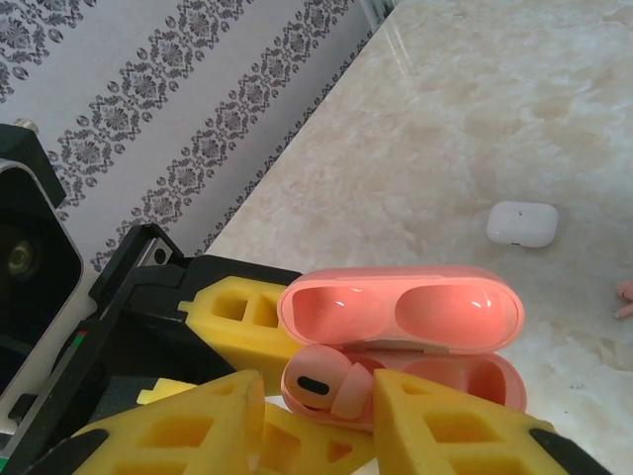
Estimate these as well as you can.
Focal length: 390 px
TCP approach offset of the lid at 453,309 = 1 cm
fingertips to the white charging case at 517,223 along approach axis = 27 cm
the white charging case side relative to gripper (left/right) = Right
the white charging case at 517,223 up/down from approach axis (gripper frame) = Down 7 cm
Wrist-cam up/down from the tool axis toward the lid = Up
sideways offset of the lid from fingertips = Right 3 cm
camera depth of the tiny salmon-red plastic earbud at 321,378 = 9 cm
